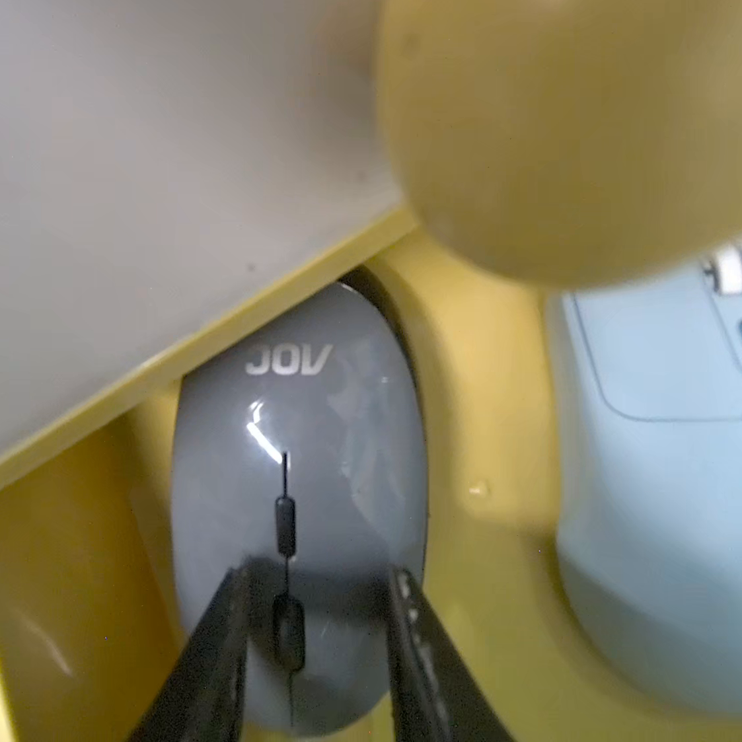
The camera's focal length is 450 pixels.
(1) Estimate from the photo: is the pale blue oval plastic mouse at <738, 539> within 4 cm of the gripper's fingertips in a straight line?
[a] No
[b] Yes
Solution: [a]
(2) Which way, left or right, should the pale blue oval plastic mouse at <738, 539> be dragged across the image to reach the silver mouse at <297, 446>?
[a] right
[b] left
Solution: [b]
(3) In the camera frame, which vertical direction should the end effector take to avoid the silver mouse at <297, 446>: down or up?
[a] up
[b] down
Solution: [b]
